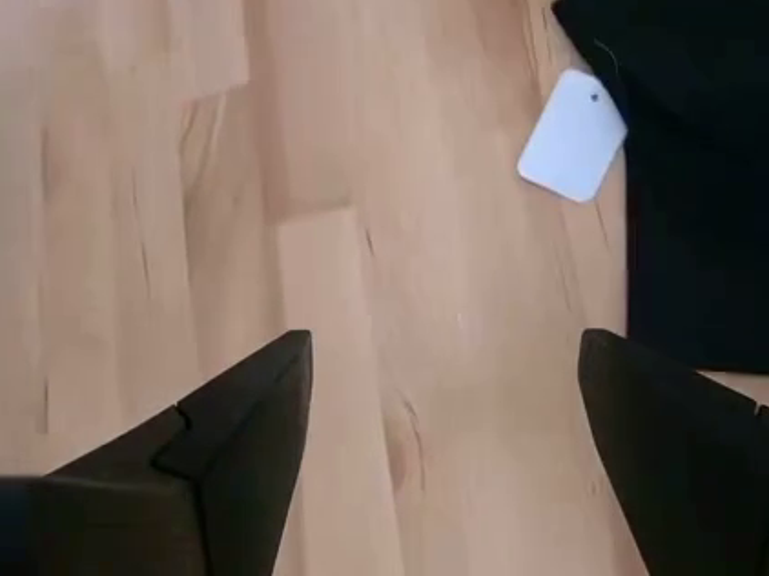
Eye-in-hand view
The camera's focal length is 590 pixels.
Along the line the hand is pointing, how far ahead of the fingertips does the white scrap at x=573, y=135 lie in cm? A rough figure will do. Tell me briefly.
Close to 16 cm.
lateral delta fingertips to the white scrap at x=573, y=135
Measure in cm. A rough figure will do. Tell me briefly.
About 6 cm to the right.
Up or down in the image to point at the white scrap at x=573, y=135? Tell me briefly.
Up, in the camera frame.
